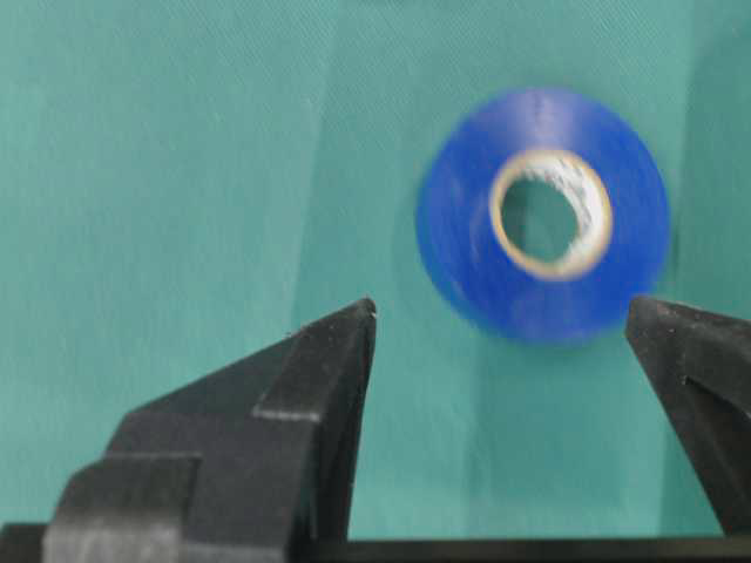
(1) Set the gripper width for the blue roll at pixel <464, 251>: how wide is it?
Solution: 0.074 m
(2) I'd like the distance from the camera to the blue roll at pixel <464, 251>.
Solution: 0.221 m
